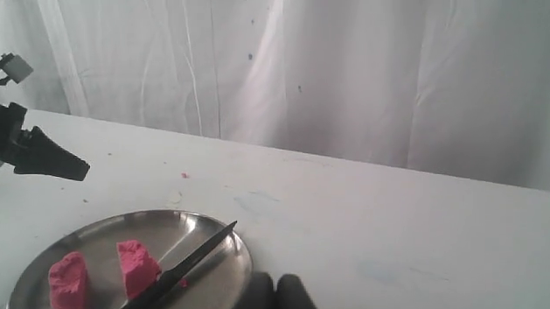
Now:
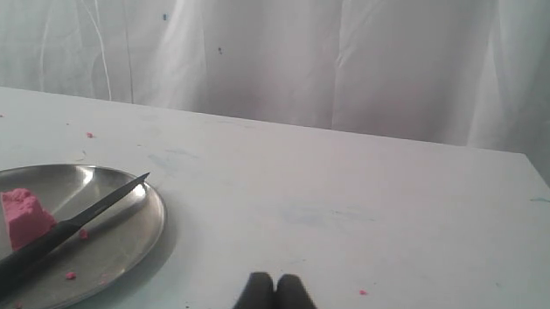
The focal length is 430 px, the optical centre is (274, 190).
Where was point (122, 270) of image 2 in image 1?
out of view
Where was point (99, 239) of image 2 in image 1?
[196, 288]
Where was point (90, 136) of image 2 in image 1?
[184, 176]
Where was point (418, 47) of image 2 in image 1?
[503, 90]
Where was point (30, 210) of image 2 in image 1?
[141, 262]
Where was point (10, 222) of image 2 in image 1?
[127, 274]
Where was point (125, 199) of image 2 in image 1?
[216, 247]
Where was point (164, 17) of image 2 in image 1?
[250, 56]
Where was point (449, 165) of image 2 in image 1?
[531, 217]
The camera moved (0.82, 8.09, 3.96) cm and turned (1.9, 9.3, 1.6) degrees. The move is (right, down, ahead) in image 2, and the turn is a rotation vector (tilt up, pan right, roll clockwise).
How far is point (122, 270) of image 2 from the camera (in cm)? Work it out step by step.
Match in image 1: out of view, so can't triangulate
Depth: about 36.3 cm
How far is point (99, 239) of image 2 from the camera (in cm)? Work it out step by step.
Match in image 1: (196, 288)
Lens distortion: small
Corrected for the turn = (196, 288) rotated by (-1.9, -9.3, -1.6) degrees = (123, 311)
Shift in y = 311 - 239 = 72 px
Pixels from centre = 311 - 190 = 121 px
Depth = (focal length * move down - pixels from centre * move ahead) / shift = (430 * 8.09 - 121 * 3.96) / 72 = (3478.7 - 479.16) / 72 = 2999.54 / 72 = 41.7 cm
